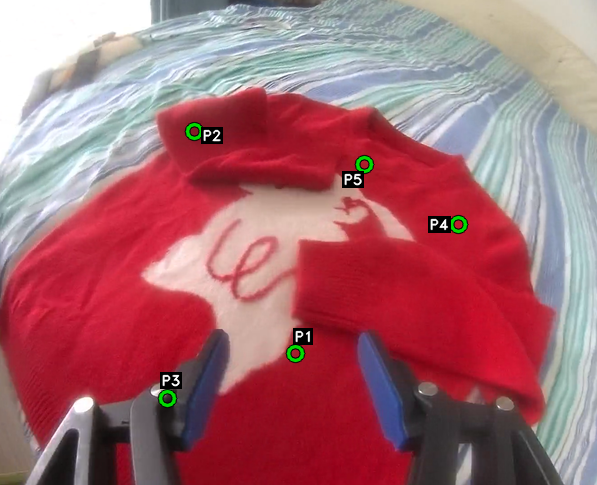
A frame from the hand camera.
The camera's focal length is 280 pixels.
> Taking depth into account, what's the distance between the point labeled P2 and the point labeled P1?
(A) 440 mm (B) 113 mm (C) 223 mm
C
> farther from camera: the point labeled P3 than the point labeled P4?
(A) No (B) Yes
A
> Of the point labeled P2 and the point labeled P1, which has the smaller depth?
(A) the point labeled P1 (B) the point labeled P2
A
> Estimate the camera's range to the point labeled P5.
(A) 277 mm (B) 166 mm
A
